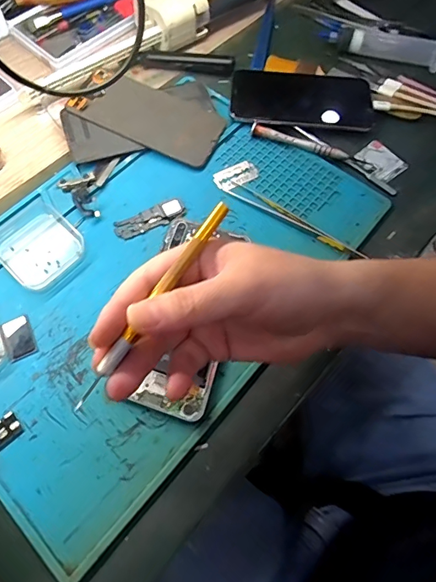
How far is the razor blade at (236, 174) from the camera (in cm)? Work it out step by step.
Opposite edges: (215, 185), (255, 166)
Real size across the view: about 4.2 cm
Size in the image = sqrt((255 - 215)^2 + (185 - 166)^2) = 44 px
Focal length: about 440 px
Distance = focal length * real size / size in the image = 440 * 4.2 / 44 = 42.0 cm
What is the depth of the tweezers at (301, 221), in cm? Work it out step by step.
Opposite edges: (232, 187), (359, 258)
Real size across the view: about 12.6 cm
Size in the image = sqrt((359 - 232)^2 + (258 - 187)^2) = 145 px
Distance = focal length * real size / size in the image = 440 * 12.6 / 145 = 38.2 cm
